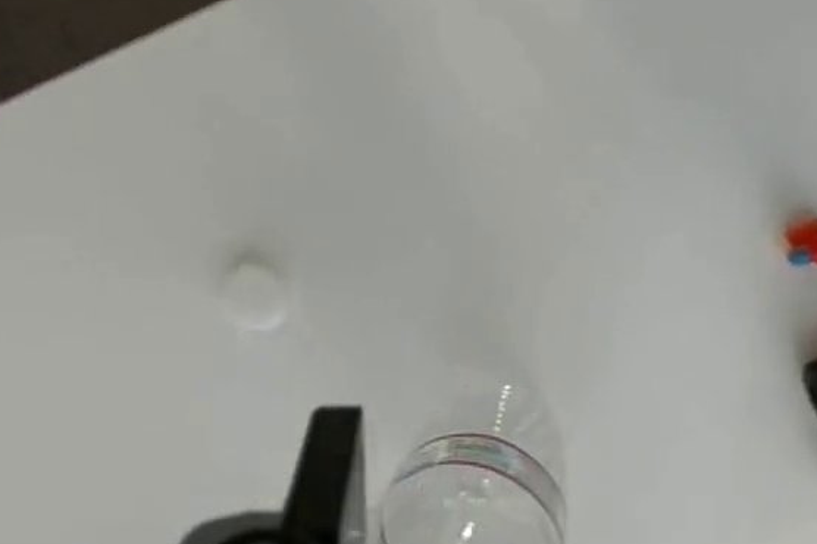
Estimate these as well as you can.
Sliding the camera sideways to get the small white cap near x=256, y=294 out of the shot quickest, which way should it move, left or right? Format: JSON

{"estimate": "right"}

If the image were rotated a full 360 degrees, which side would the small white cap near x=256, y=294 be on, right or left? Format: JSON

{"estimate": "left"}

